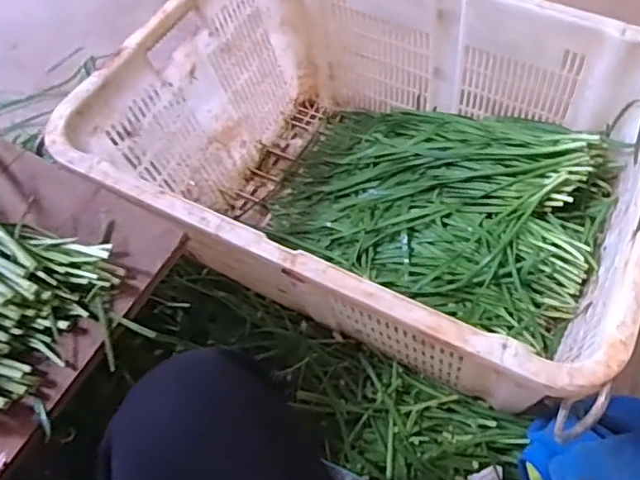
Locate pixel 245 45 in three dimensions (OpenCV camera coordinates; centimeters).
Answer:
(-12.2, -32.6, 92.7)

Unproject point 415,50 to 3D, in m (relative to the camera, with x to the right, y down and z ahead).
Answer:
(0.157, -0.311, 0.877)

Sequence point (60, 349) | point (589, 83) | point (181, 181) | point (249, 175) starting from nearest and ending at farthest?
point (60, 349) < point (589, 83) < point (181, 181) < point (249, 175)

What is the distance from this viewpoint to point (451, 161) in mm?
848

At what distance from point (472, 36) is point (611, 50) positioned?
0.200 meters

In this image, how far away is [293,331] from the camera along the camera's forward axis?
0.862 meters

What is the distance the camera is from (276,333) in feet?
2.830

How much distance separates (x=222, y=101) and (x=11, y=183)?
0.359 metres

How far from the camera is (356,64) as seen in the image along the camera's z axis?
3.232ft

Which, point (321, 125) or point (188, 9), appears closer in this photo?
point (188, 9)

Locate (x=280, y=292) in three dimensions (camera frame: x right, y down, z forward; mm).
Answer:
(-46, 64, 758)

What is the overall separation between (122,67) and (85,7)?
0.779 m

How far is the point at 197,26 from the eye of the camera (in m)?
0.813

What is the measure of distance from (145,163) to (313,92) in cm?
38.5

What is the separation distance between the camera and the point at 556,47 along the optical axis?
71.4 cm

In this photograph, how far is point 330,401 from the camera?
806 mm

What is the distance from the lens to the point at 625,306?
0.491 metres

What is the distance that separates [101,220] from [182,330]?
31.8 cm

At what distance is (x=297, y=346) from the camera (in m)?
0.824

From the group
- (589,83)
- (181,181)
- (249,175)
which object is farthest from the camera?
(249,175)

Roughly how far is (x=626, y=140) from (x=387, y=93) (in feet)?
1.434

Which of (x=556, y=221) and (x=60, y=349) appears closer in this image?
(x=60, y=349)

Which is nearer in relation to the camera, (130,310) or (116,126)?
(130,310)
